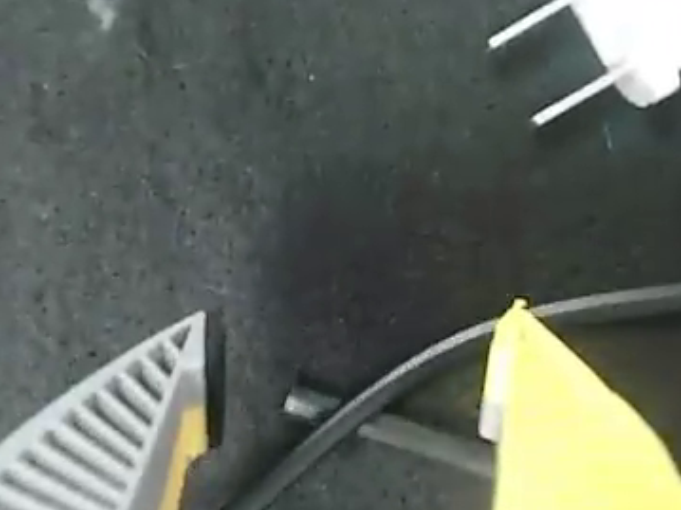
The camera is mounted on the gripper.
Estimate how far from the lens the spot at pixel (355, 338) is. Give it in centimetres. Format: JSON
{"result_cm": 13.9}
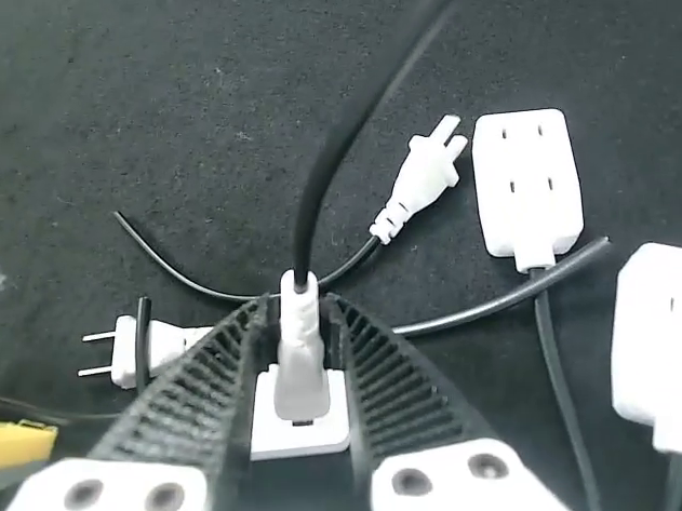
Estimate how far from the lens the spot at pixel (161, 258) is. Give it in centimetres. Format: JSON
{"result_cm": 19.3}
